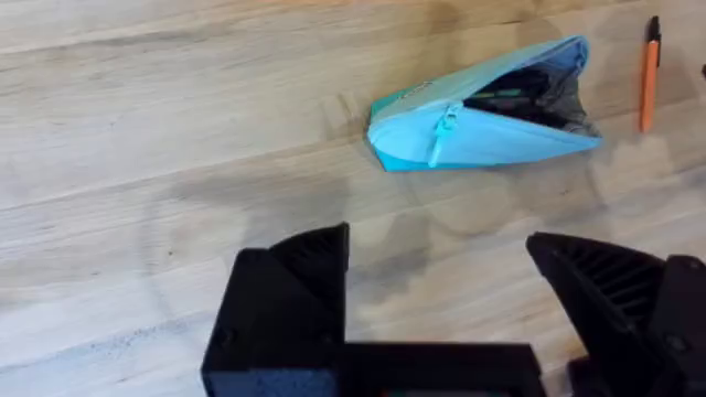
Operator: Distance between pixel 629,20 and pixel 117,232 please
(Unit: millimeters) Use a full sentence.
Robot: From pixel 629,20 to pixel 117,232 it is 640 mm.
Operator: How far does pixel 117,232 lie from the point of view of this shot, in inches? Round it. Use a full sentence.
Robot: The distance from the camera to pixel 117,232 is 15 in.
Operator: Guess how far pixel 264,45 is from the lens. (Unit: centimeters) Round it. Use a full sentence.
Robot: Relative to the camera, pixel 264,45 sits at a depth of 41 cm.
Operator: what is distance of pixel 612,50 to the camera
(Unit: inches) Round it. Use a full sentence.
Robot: The z-distance from the camera to pixel 612,50 is 20 in.
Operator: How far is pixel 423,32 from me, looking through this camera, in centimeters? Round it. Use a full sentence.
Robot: The distance from the camera to pixel 423,32 is 45 cm.
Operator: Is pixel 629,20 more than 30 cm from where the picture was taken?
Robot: Yep
